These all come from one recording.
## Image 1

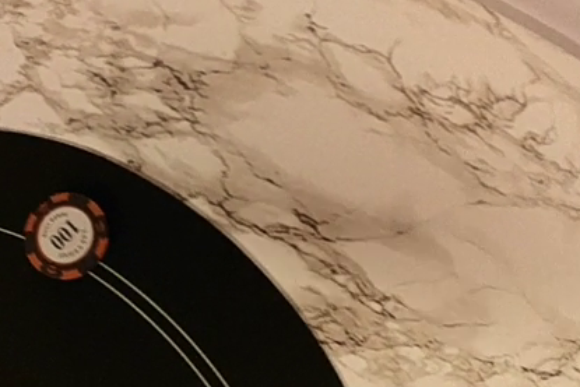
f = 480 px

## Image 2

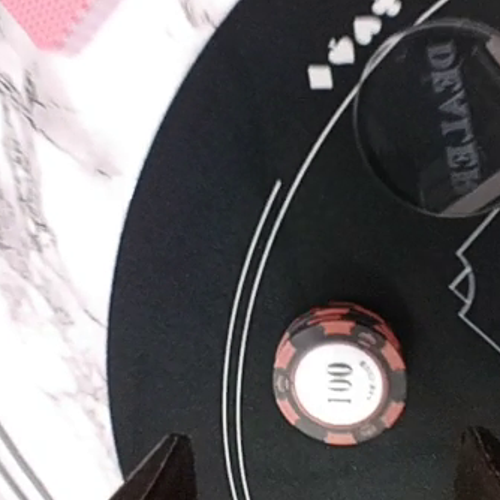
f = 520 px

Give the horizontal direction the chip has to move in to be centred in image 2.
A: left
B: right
A: left

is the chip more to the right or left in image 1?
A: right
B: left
B: left

